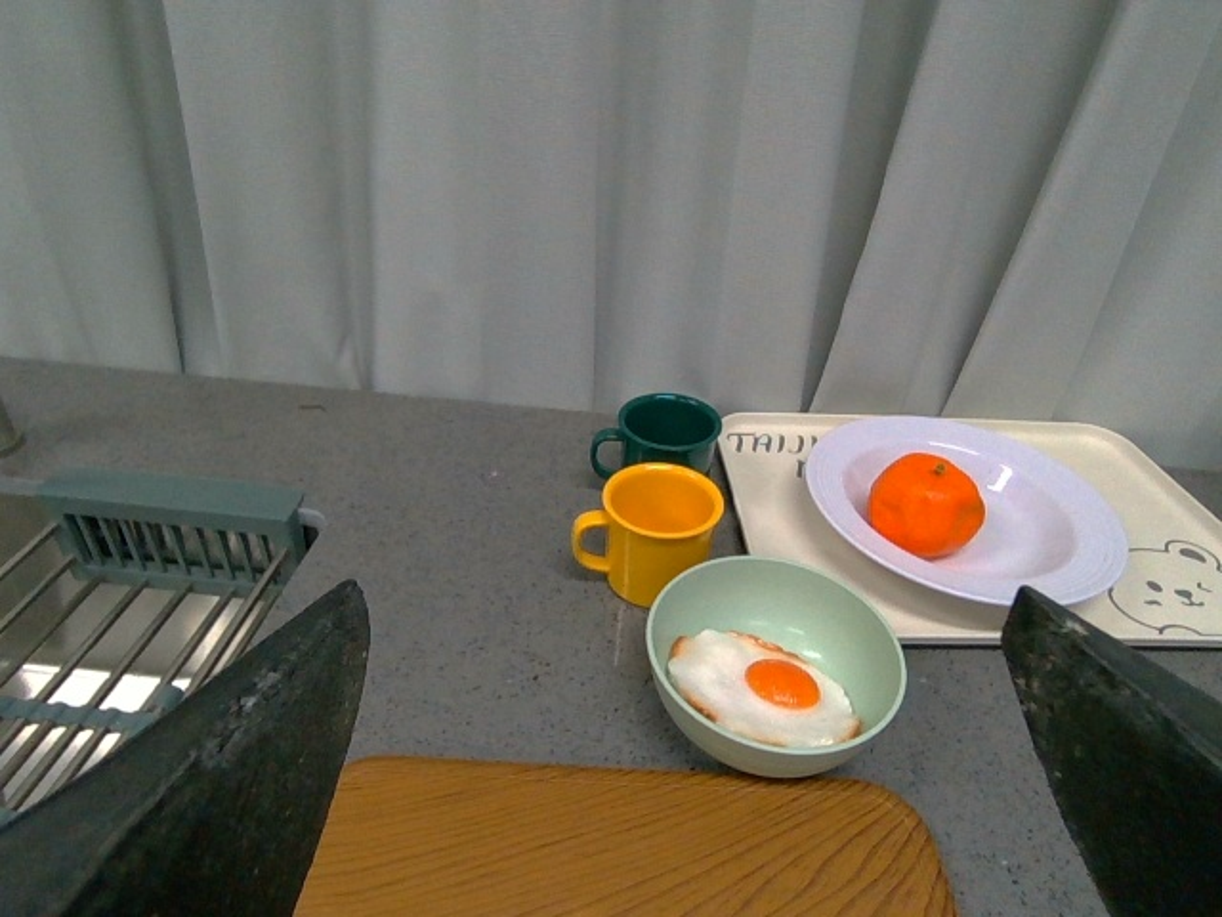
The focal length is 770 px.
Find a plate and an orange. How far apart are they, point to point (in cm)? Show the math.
Plate: pixel (1051, 537), depth ≈ 57.5 cm
Orange: pixel (927, 505), depth ≈ 52.2 cm
Difference across the image ≈ 12.1 cm
Depth difference = 57.5 - 52.2 = 5.3 cm
Distance = sqrt(difference across the image^2 + depth difference^2) = sqrt(12.1^2 + 5.3^2) = 13.2 cm
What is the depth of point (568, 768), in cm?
38.1
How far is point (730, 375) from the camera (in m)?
0.676
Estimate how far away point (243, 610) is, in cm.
53.3
